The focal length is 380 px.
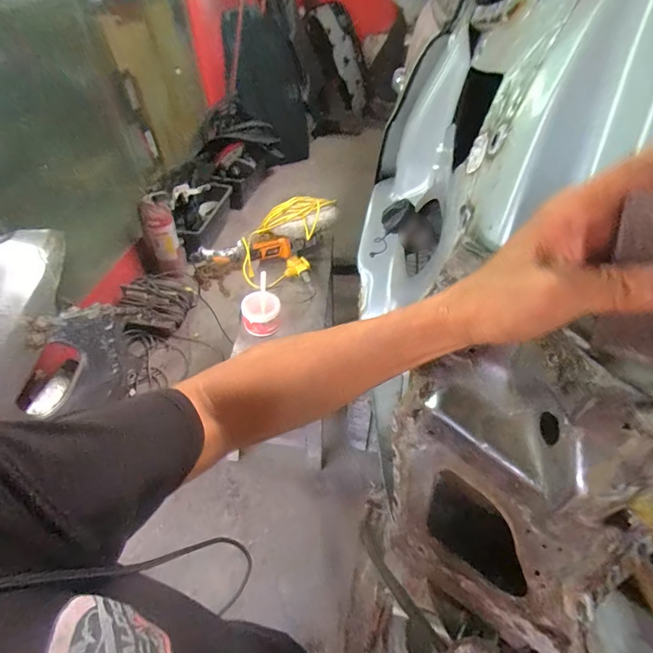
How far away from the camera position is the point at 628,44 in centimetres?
30.8

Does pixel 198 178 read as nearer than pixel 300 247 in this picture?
No

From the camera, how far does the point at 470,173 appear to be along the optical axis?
0.461m

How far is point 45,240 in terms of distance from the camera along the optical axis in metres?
1.198

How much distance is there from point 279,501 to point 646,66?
4.496ft

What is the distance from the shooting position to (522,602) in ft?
1.540

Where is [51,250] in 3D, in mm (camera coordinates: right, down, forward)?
(-902, -247, 1212)

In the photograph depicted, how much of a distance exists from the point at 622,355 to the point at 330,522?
4.031 ft

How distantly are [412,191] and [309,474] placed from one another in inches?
40.40

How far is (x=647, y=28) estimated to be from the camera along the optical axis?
29.9cm

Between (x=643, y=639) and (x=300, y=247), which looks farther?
(x=300, y=247)

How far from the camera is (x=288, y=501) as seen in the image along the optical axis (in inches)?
51.91

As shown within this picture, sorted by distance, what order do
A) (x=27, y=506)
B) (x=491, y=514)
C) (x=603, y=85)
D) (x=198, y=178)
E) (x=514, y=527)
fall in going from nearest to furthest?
(x=27, y=506)
(x=603, y=85)
(x=514, y=527)
(x=491, y=514)
(x=198, y=178)

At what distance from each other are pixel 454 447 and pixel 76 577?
395mm

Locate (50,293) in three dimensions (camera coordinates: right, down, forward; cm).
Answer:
(-90.9, -10.8, 121.8)

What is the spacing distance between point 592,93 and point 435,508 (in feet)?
1.986

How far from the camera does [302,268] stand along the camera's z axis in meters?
1.193

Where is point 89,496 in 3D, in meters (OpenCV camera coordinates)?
(-0.150, 0.107, 0.236)

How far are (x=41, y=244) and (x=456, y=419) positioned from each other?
1.359 meters

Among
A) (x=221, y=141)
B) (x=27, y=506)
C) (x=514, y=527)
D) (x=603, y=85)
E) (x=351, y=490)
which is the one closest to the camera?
(x=27, y=506)

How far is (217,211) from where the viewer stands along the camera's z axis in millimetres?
2328

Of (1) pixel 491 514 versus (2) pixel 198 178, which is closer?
(1) pixel 491 514

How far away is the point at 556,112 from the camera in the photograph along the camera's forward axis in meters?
0.347
